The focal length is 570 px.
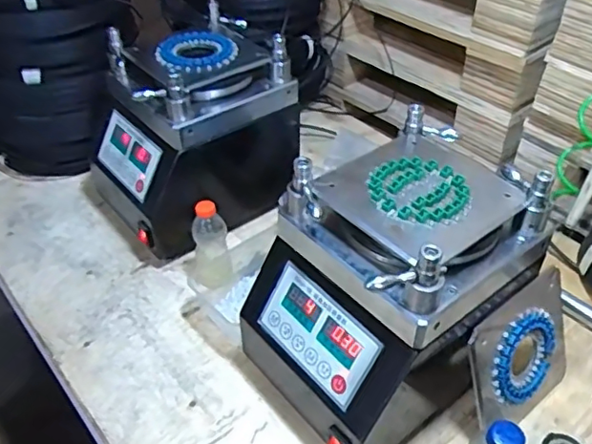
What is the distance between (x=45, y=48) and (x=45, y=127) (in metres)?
0.189

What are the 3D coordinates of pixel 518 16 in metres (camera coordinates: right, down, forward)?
(0.385, -0.354, 0.988)

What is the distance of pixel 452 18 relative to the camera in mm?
1155

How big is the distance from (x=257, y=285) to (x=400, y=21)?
0.812 m

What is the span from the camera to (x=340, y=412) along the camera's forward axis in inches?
23.34

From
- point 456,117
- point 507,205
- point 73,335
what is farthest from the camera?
point 456,117

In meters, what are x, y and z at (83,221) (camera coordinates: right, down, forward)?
(-0.368, -0.001, 0.995)

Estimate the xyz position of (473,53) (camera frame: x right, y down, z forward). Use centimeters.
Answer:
(33.9, -32.1, 109.4)

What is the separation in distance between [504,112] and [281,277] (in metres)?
0.660

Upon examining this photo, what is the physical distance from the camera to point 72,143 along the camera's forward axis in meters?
1.166

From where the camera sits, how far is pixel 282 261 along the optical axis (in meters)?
0.657

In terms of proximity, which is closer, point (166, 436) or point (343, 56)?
point (166, 436)

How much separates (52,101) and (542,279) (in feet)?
2.916

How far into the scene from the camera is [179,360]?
2.535ft

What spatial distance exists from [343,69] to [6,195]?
80.9cm

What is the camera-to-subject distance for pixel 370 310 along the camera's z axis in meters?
0.559

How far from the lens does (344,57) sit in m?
1.387

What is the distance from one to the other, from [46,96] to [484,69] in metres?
0.819

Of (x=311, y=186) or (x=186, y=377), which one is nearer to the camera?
(x=311, y=186)

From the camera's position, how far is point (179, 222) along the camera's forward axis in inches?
35.27

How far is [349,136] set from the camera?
941mm

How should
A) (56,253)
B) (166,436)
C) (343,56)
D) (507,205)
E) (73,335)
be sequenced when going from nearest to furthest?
(507,205) < (166,436) < (73,335) < (56,253) < (343,56)

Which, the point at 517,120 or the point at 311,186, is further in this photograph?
the point at 517,120
